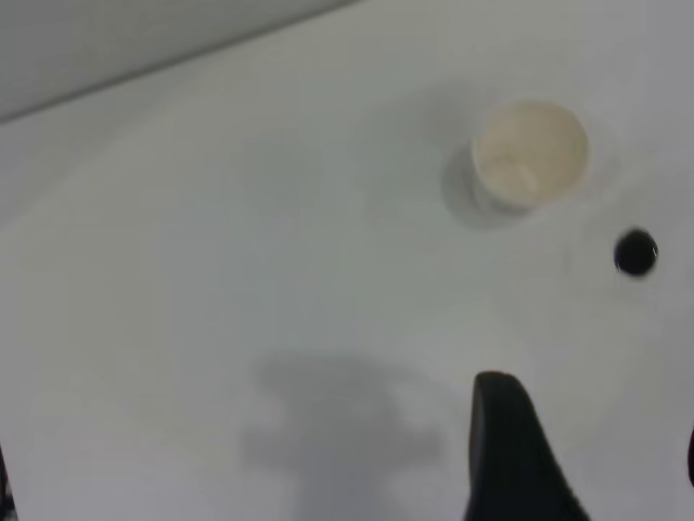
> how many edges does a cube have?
12 edges
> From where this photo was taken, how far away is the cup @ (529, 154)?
609mm.
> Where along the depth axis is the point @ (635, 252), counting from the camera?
614mm.
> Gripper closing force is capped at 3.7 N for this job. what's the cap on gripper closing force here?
The gripper closing force is capped at 3.7 N.
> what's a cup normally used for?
holding drinks
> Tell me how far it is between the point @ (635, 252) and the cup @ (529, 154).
133mm.
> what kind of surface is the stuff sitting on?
a plain, pale, smooth surface
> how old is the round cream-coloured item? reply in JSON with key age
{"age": "can't tell from the photo"}
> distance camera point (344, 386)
610mm.
